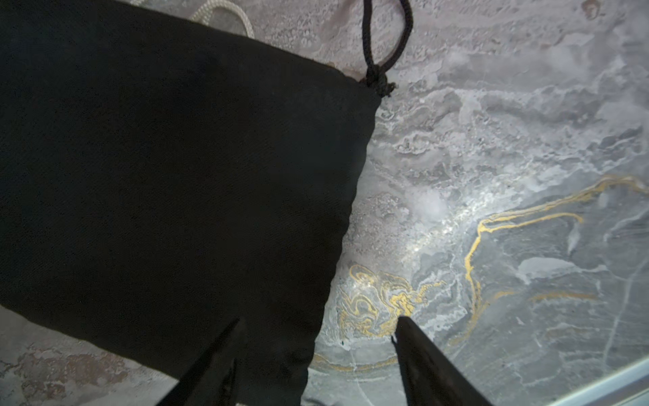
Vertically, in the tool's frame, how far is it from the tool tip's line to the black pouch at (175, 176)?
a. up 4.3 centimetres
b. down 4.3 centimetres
a.
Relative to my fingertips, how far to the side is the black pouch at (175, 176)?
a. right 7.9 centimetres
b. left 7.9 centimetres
b.
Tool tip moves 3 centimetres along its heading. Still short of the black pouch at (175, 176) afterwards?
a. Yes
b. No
a.
